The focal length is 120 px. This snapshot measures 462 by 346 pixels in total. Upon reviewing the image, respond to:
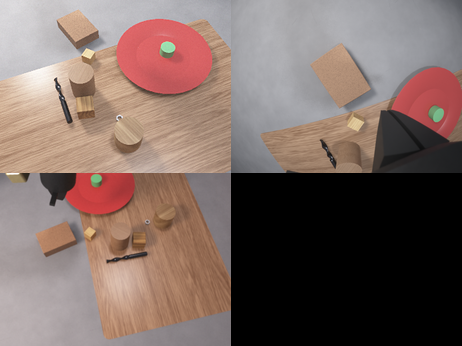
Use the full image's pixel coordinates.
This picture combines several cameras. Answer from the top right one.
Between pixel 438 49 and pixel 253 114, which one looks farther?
pixel 253 114

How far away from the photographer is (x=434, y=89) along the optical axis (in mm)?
214

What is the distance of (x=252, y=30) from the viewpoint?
0.210m

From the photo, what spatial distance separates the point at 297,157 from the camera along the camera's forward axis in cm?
26.9

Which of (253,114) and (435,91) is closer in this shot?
(435,91)

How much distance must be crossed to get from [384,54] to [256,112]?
337 mm

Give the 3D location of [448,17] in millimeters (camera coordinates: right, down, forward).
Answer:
(250, -170, 182)

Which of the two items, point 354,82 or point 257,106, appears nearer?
point 354,82

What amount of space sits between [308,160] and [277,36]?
0.314 m

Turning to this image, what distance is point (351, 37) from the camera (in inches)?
8.20

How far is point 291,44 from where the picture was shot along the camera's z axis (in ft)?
0.704

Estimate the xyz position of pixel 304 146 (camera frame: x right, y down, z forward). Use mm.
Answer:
(-103, 147, 259)

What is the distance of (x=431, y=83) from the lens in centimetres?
20.7

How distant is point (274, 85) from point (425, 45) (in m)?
0.336

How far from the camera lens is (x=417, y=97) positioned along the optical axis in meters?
0.219

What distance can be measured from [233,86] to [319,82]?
0.913 feet

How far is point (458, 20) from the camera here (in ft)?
0.591
